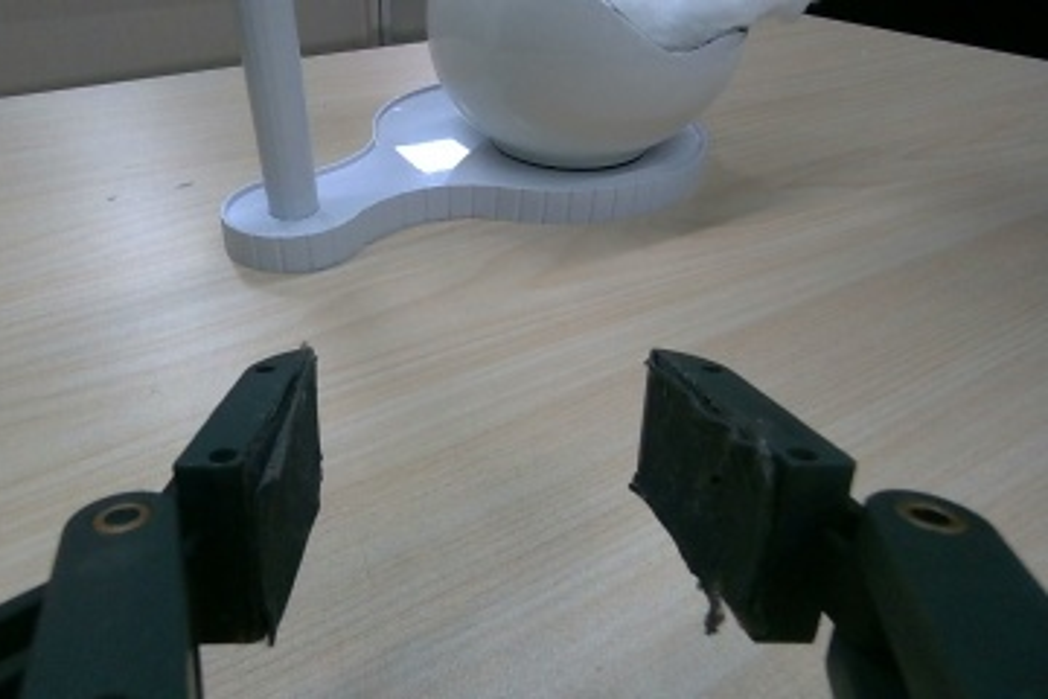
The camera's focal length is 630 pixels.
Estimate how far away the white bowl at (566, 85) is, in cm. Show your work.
Real span ≈ 11.4 cm
Opposite edges: (443, 84), (726, 84)
Span in pixels = 726 − 443 = 283 px
Distance = focal length × real span ÷ span in pixels = 630 × 11.4 ÷ 283 = 25.4 cm
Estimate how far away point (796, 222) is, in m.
0.27
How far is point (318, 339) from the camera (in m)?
0.20
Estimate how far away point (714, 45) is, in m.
0.23
